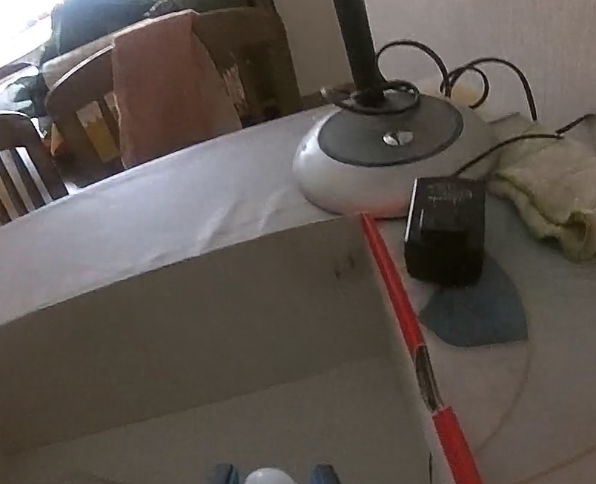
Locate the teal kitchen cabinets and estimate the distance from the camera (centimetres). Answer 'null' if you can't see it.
null

Using depth, how far is pixel (342, 465) from pixel (15, 322)? Give it in centimetres.
Straight line: 19.2 cm.

Where in the image do you see a crumpled cloth, and how far from the camera (in centimetres)? Answer 'null' if you can't see it.
(570, 199), 37.6 cm

